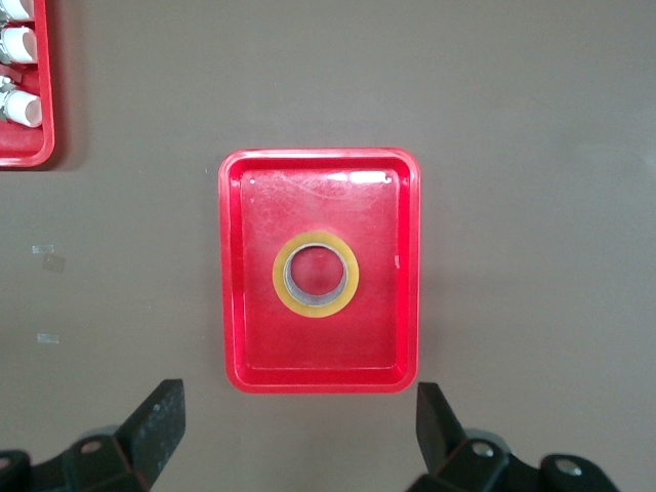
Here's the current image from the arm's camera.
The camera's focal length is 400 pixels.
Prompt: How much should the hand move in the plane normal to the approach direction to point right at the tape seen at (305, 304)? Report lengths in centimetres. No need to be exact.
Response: The alignment correction needed for the tape seen at (305, 304) in the end effector's frame is 2 centimetres to the left and 6 centimetres down.

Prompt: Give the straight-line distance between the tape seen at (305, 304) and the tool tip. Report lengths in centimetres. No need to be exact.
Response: The fingertips are 35 centimetres from the tape seen at (305, 304).

